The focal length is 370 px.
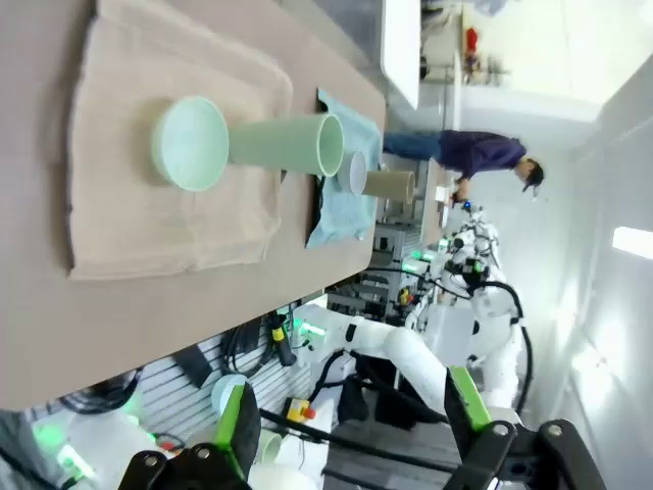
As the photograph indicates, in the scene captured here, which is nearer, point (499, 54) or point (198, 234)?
point (198, 234)

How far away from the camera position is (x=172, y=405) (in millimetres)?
755

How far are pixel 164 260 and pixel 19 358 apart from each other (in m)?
0.264

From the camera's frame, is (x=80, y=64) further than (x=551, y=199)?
No

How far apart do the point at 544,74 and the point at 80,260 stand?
4921 millimetres

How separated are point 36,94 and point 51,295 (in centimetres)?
22.2

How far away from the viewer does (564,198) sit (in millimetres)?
4289

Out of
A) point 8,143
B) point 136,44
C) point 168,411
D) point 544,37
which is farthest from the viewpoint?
point 544,37

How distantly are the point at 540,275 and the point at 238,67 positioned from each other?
16.902 feet

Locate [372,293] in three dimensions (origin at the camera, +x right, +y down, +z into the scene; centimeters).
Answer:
(43.4, 34.3, 306.2)

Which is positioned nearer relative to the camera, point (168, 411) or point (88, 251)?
point (88, 251)

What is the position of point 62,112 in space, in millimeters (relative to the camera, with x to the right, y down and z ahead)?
(-277, -150, 310)

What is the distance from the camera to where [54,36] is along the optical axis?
265 millimetres

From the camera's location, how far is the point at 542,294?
458.3 cm

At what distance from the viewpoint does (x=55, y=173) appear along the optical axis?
0.320m

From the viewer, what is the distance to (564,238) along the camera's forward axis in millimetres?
4362

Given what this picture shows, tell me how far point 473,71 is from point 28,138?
186.64 inches

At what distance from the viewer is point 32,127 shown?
27.8 centimetres

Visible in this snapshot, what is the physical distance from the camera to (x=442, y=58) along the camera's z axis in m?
3.933

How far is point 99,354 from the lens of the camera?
0.426 metres

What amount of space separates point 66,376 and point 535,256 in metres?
5.313

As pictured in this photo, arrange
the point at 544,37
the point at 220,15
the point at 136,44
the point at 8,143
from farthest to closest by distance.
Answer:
the point at 544,37, the point at 220,15, the point at 136,44, the point at 8,143

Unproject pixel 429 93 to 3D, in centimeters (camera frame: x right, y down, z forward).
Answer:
(131.6, -193.6, 410.7)
